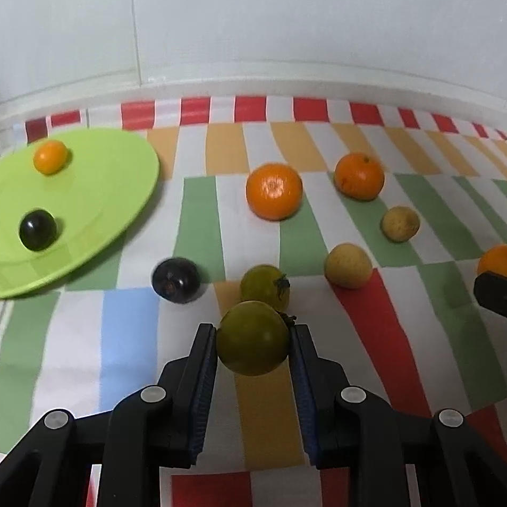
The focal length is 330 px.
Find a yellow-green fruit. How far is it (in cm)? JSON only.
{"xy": [349, 267], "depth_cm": 18.4}
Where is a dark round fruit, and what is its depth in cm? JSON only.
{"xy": [175, 279], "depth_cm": 17.1}
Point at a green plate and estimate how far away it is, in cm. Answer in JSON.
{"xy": [107, 181], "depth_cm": 25.7}
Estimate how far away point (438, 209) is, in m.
0.255
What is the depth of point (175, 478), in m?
0.117
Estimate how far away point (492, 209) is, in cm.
26.3
